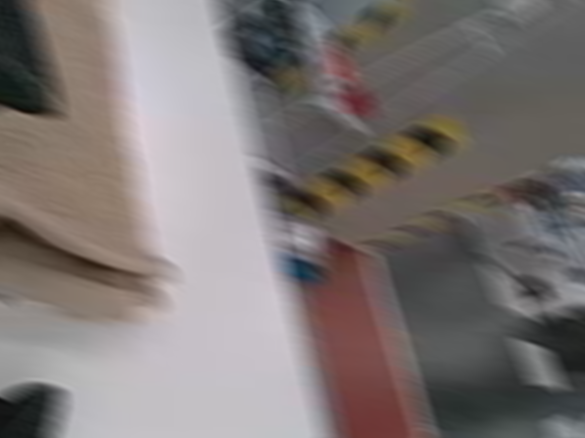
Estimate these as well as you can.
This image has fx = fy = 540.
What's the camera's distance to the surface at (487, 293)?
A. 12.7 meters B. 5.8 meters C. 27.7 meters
B
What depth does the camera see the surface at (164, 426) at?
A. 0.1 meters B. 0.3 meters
B
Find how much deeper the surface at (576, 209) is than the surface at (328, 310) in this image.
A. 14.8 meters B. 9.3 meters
B
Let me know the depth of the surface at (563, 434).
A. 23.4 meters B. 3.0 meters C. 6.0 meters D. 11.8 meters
C
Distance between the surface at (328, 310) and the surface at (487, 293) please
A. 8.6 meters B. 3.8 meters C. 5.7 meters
B
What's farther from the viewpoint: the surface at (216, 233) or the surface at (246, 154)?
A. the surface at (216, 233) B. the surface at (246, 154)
B
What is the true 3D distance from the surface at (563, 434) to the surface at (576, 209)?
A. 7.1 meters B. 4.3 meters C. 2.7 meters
A
